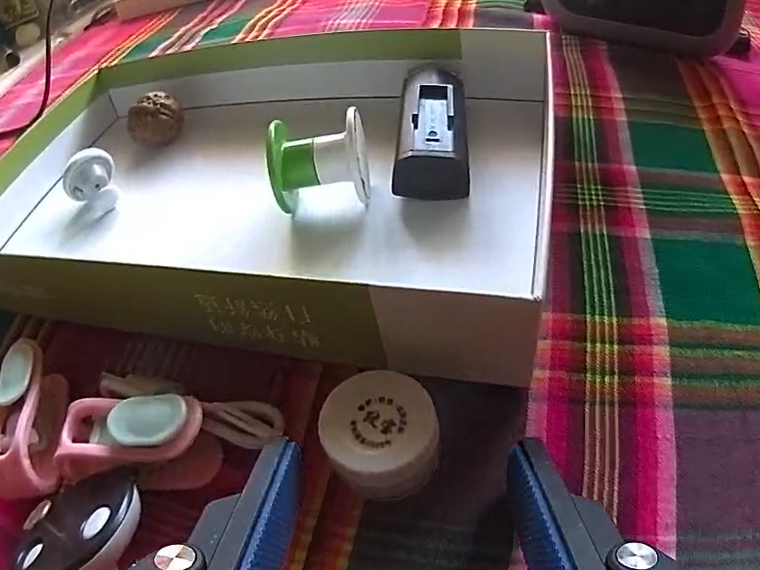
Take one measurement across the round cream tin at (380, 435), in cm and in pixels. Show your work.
Actual size ≈ 2.7 cm
Edges: (317, 435), (439, 435)
Size in pixels = 439 - 317 = 122 px
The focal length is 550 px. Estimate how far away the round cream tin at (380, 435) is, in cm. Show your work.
Distance from the camera = focal length · actual size / size in pixels = 550 · 2.7 / 122 = 12.2 cm
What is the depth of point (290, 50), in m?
0.23
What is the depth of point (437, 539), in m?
0.12
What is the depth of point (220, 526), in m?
0.09
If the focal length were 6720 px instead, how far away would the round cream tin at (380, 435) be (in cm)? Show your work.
Distance from the camera = focal length · actual size / size in pixels = 6720 · 2.7 / 122 = 148.7 cm
